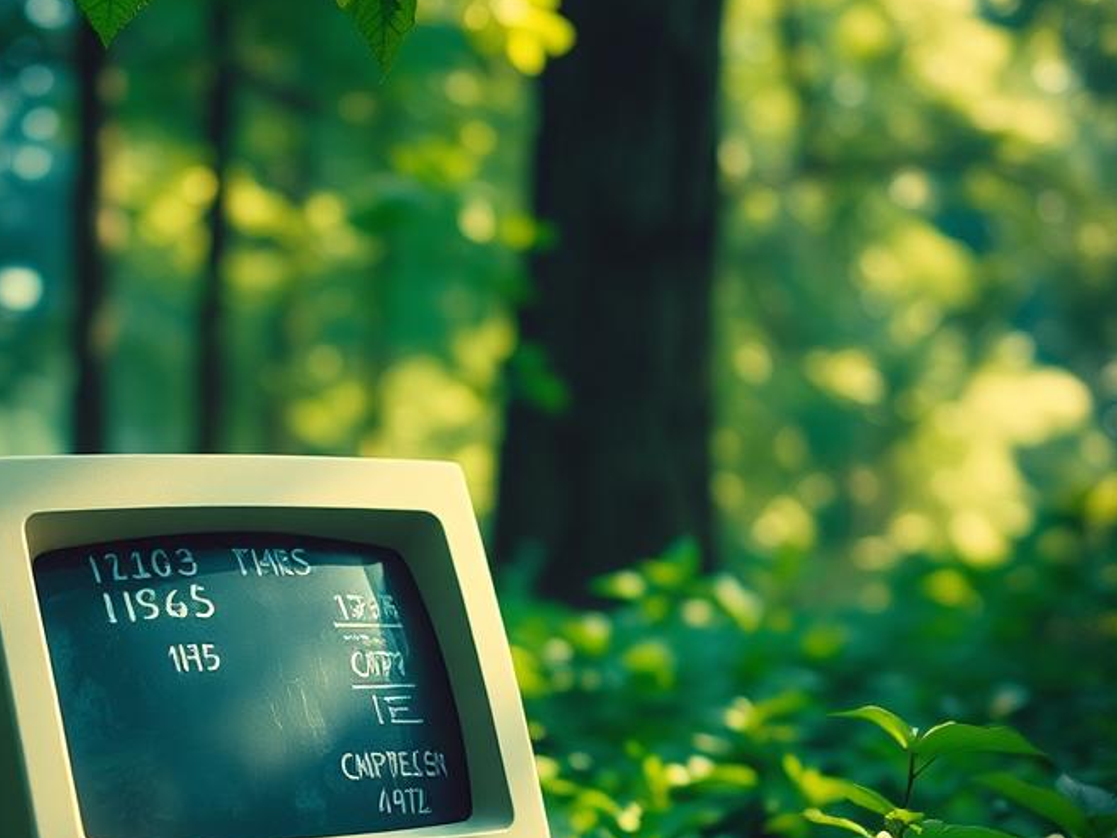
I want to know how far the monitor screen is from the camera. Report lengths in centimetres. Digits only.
120
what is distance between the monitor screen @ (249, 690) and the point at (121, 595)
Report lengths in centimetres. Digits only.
8
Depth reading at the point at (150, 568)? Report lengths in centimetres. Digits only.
120
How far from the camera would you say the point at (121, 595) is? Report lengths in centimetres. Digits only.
119
